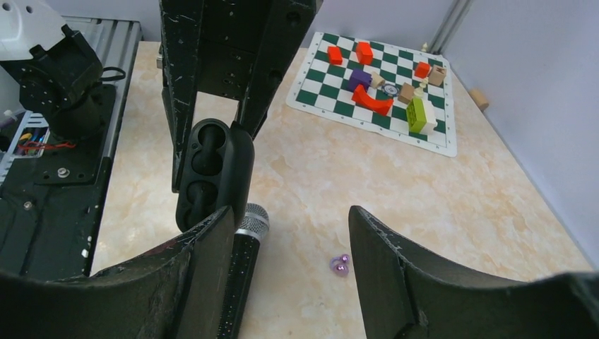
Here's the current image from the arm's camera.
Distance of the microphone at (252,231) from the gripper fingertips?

22.9 centimeters, roughly.

